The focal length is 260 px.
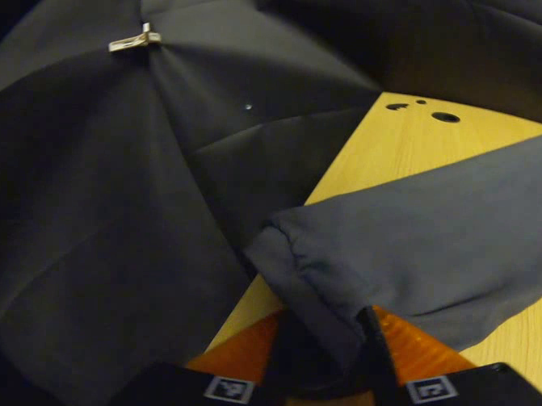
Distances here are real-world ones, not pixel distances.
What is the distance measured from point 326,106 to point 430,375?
0.514 metres

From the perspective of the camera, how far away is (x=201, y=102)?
0.428m

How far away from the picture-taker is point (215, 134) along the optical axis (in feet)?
1.532

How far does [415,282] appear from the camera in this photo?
0.130 meters

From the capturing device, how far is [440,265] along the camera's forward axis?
0.134 m

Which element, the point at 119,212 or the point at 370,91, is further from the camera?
the point at 370,91

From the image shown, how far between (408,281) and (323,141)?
0.428 metres

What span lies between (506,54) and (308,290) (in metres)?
0.532

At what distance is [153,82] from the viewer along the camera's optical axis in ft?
1.208

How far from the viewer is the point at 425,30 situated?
0.954 ft

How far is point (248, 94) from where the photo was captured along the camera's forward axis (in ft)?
1.469

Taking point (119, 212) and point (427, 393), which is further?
point (119, 212)

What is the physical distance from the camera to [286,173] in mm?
531

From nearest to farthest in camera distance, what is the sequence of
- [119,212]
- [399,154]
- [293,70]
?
[399,154]
[119,212]
[293,70]

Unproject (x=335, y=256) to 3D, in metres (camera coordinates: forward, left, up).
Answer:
(0.153, -0.039, -0.038)

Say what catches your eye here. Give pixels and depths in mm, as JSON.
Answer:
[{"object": "outstretched sleeve", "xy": [298, 257], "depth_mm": 160}]

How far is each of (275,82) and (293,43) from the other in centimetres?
9.5

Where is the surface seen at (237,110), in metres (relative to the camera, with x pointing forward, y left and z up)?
(0.462, 0.071, 0.196)
